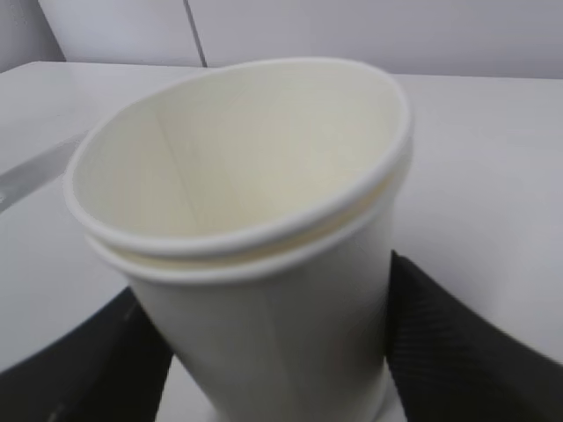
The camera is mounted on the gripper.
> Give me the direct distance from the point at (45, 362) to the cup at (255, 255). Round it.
~4 centimeters
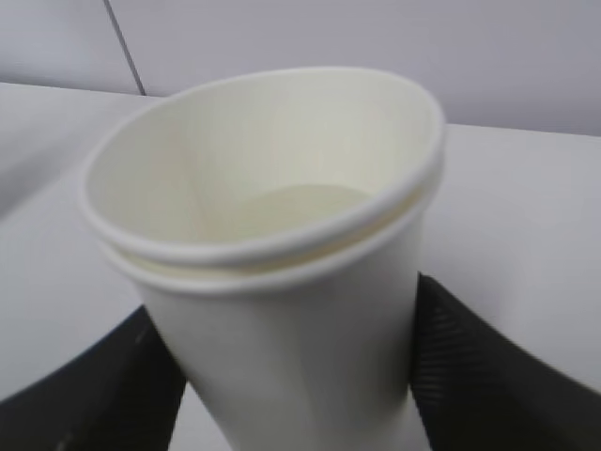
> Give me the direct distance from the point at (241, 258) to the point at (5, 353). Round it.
~21 centimeters
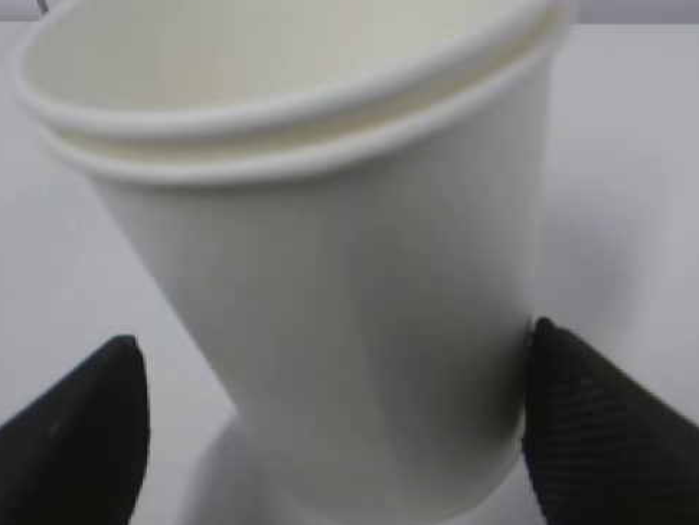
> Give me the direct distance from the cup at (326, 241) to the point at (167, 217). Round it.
~2 centimeters
